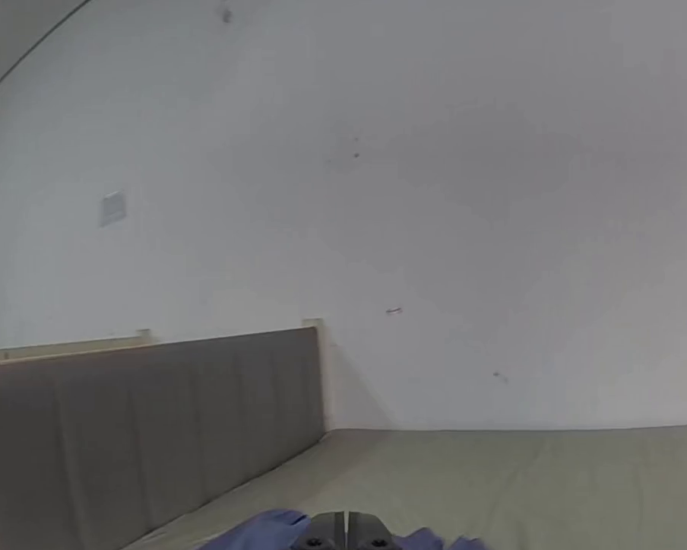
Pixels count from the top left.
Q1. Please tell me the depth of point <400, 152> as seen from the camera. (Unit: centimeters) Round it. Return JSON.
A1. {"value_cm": 142}

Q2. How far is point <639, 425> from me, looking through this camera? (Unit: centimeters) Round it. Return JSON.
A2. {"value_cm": 107}

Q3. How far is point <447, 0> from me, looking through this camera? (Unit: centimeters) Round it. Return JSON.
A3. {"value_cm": 139}

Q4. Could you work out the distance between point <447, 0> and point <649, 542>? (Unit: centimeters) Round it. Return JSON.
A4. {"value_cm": 170}

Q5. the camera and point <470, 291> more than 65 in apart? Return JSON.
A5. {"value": false}

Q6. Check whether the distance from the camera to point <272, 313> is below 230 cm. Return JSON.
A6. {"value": true}

